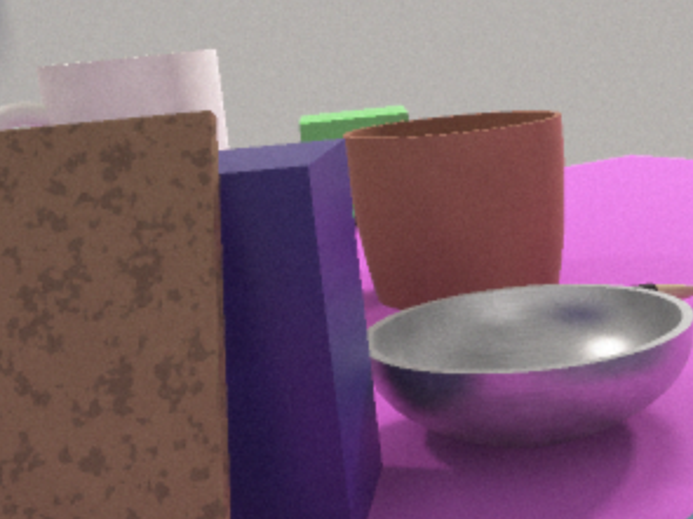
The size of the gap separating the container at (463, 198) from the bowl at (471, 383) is 8.7 cm.
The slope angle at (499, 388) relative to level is 84 deg.
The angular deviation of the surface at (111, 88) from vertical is 0 deg.
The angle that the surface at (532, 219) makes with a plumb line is 5 deg.
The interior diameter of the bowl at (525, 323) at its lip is 8.4 cm.
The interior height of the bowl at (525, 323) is 2.6 cm.
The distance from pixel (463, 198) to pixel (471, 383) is 17.3 cm.
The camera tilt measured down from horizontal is 11 deg.
